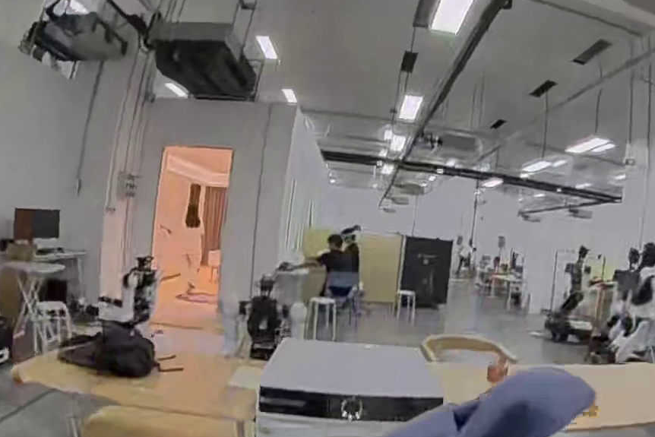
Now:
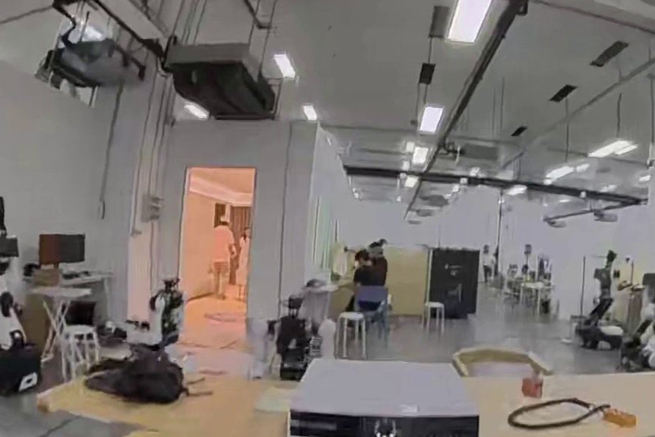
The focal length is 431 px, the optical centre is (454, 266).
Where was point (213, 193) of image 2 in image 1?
[190, 173]
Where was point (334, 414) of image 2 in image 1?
[302, 392]
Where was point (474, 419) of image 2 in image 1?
[438, 401]
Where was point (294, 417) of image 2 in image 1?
[263, 394]
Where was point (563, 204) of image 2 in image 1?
[538, 198]
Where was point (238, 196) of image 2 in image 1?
[214, 176]
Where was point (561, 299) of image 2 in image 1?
[532, 292]
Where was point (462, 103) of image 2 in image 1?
[442, 94]
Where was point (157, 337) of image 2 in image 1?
[129, 315]
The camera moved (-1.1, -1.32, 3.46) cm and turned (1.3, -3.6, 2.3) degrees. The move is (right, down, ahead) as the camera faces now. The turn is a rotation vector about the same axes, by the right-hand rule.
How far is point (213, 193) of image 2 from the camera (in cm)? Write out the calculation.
Same point in image 1: (190, 173)
Lens distortion: too large to triangulate
Depth ≈ 587.7 cm
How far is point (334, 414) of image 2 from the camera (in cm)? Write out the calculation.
Same point in image 1: (302, 392)
Lens distortion: too large to triangulate
Depth ≈ 118.4 cm
